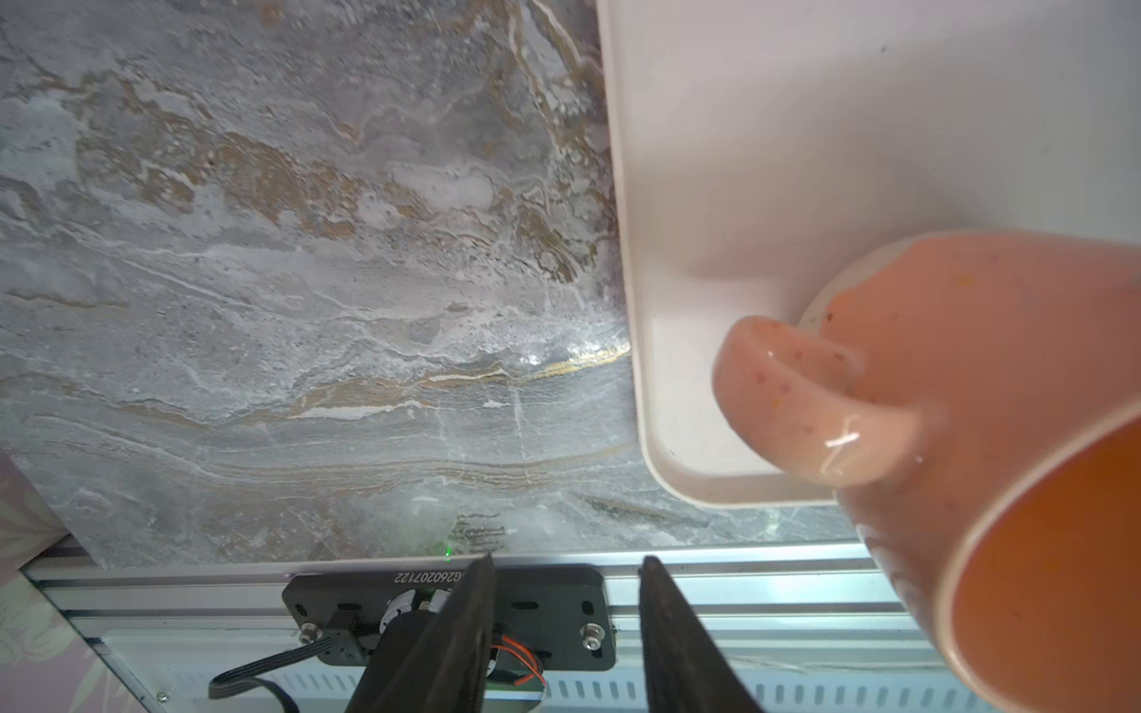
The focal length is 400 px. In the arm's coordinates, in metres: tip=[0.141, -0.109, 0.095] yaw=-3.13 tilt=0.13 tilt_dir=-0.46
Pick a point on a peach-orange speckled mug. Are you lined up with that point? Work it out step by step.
Peach-orange speckled mug: at (948, 392)
Spot straight below the gripper: (584, 386)
Gap right in the picture ≈ 0.078 m
Gap up in the picture ≈ 0.045 m
Picture right, in the arm's axes = (cos(yaw), sin(yaw)) = (cos(-3.13), sin(-3.13)) = (-1.000, -0.012)
Picture up, in the arm's axes = (-sin(yaw), cos(yaw)) = (0.012, -1.000)
Move = gap right × picture right + gap up × picture up = 0.078 × (-1.000, -0.012) + 0.045 × (0.012, -1.000) = (-0.077, -0.046) m
Goal = tip + move = (0.141, -0.109) + (-0.077, -0.046) = (0.064, -0.155) m
Length of the move = √((-0.077)² + (-0.046)²) = 0.090 m
Lined up (within 0.02 m)? 0.090 ≥ 0.02, so no
